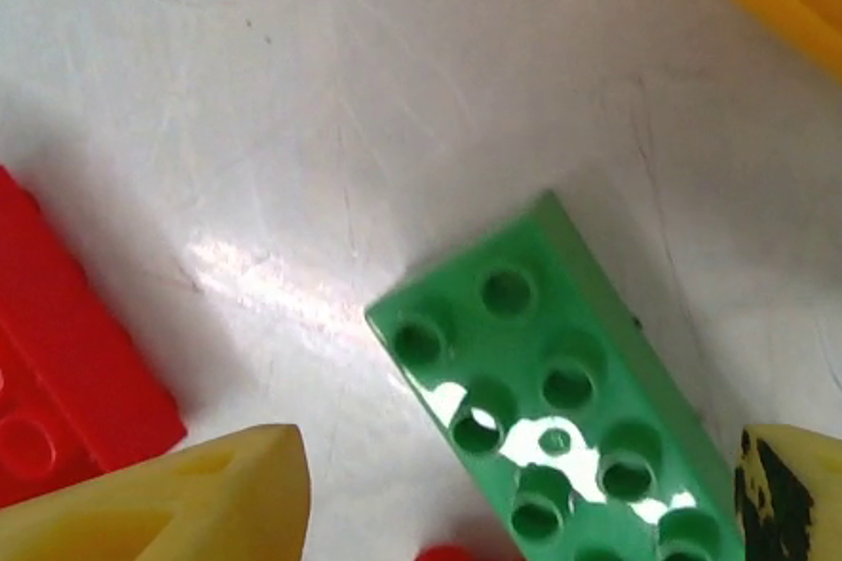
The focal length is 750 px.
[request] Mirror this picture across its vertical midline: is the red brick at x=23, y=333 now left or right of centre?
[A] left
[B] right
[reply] [B]
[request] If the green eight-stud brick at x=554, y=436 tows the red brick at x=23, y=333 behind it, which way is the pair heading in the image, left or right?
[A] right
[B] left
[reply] [A]
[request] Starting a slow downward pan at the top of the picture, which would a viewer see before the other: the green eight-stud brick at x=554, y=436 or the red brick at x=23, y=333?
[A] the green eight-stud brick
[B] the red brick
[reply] [B]
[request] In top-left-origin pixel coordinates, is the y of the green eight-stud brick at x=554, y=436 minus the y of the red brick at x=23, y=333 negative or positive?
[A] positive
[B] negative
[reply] [A]
